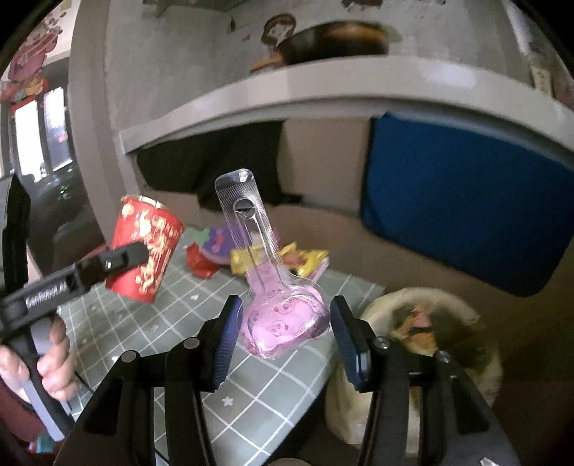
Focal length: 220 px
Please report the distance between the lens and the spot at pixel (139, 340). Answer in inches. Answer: 11.3
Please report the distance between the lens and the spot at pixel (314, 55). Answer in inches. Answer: 15.4
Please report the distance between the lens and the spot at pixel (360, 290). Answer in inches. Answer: 14.4
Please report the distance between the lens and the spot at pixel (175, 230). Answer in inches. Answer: 7.2
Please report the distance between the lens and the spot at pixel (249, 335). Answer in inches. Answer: 4.2
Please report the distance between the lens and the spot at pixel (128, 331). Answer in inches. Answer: 11.8
